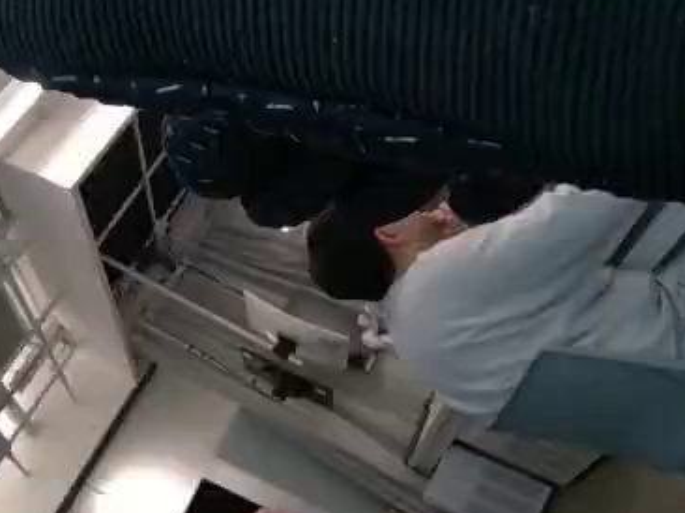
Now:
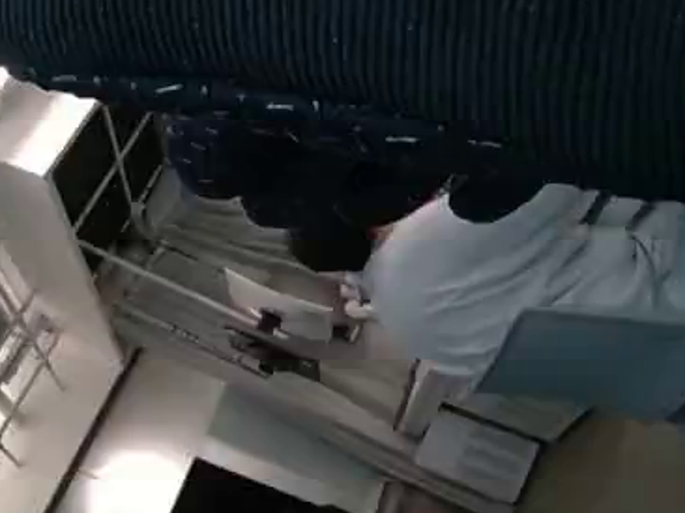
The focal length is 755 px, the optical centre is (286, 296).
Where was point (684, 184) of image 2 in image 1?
on the gripper
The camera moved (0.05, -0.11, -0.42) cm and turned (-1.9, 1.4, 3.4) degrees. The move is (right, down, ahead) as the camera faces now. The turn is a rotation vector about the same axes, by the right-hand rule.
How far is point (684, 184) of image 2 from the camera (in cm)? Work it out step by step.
In image 1: it moves with the camera, so can't triangulate
Depth ≈ 6.9 cm
